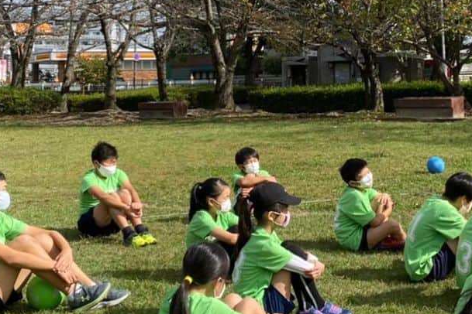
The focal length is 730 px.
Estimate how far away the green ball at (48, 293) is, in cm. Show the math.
Endpoints: (25, 296), (66, 297)
Actual size ≈ 26.4 cm
Size in the image = √((66 − 25)² + (297 − 296)²) = 41 px
Depth = focal length × actual size / size in the image = 730 × 26.4 / 41 = 470.0 cm
